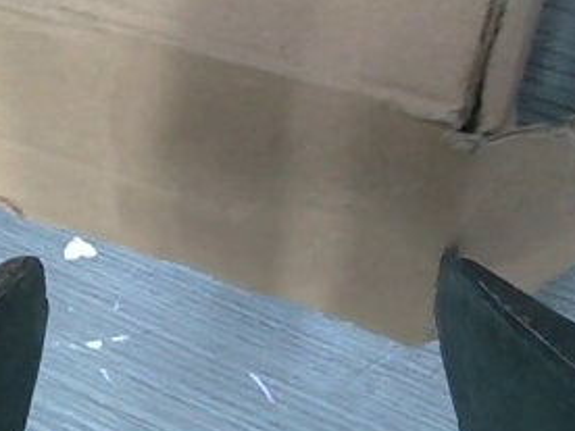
[request] Is the distance from the camera to the spot at (163, 377) smaller than the distance from the camera to the spot at (342, 15)?
[1] Yes
[2] No
[reply] 2
[request] Tell me whether the spot at (371, 42) is closer to the camera than the spot at (565, 211).
[1] Yes
[2] No
[reply] 1
[request] How far from the camera would you say the spot at (69, 348) is?
[1] 151 millimeters
[2] 242 millimeters
[reply] 2
[request] Check: the spot at (301, 311) nearer than 100 millimeters to camera?
[1] Yes
[2] No
[reply] 2
[request] please estimate depth for the spot at (555, 386)
[1] 336 millimeters
[2] 95 millimeters
[3] 51 millimeters
[4] 179 millimeters
[reply] 2
[request] Checking: how far is the spot at (555, 386) from the spot at (163, 377)?
[1] 300 millimeters
[2] 580 millimeters
[3] 156 millimeters
[reply] 3
[request] If you stretched a string from the spot at (565, 211) straight to the spot at (69, 348), how long would it be?
[1] 152 millimeters
[2] 260 millimeters
[3] 445 millimeters
[4] 761 millimeters
[reply] 1
